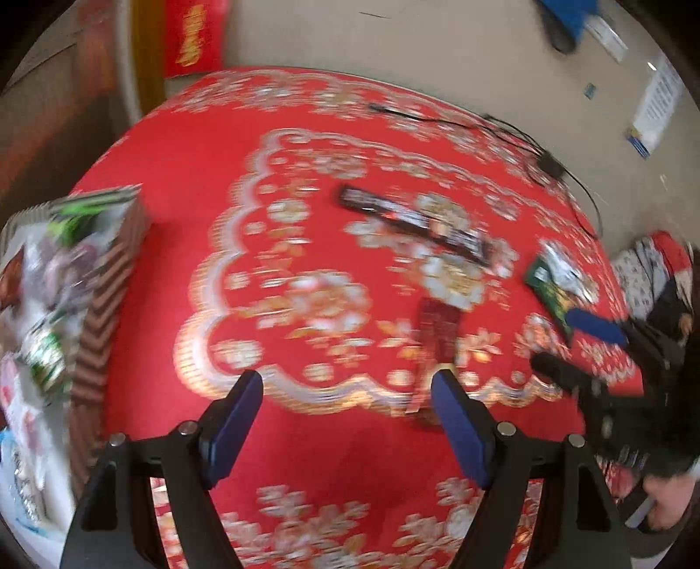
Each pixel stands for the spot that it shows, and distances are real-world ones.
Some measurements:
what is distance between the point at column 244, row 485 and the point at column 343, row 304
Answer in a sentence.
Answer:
It's about 12.3 cm.
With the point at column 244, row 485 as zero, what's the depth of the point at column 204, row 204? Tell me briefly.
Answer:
By about 7.4 cm.
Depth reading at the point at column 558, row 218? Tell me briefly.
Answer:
About 31.6 cm from the camera.
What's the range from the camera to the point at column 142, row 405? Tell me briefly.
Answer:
Maybe 11.3 cm.
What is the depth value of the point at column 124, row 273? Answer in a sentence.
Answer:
Its depth is about 13.4 cm.
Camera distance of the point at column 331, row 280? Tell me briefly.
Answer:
17.5 cm or so.
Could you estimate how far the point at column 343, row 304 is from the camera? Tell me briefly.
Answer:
About 16.9 cm.
